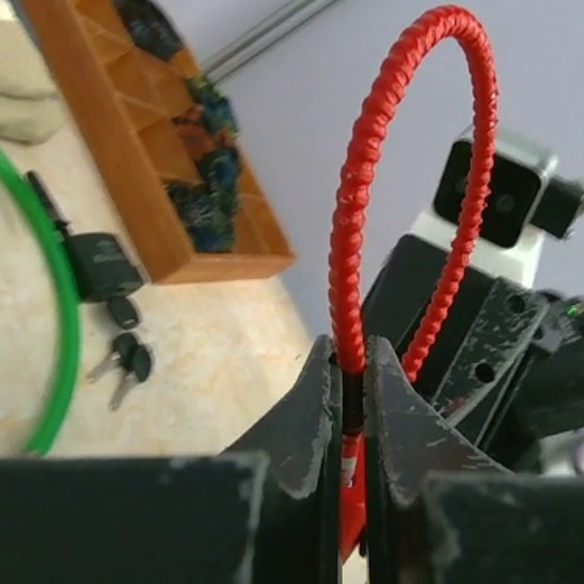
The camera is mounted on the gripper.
Sideways move to line up with the thin key seen at x=125, y=341, please.
=> 173 mm to the left.
Still short of the thin key seen at x=125, y=341 after the jaws advance 210 mm straight ahead?
=> no
